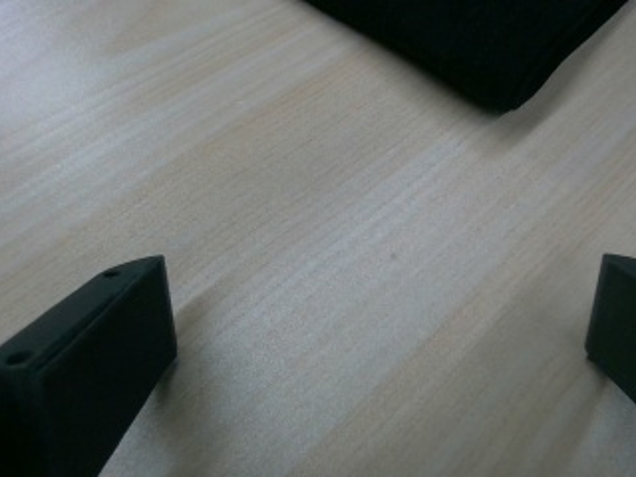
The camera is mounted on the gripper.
The distance separating point 483,426 and the cloth near 479,46 is roughly 0.109 m.
The additional distance from the camera to the cloth near 479,46, beyond point 483,426, is 0.037 m.
The distance between the lens and point 301,66 is 0.148 m.
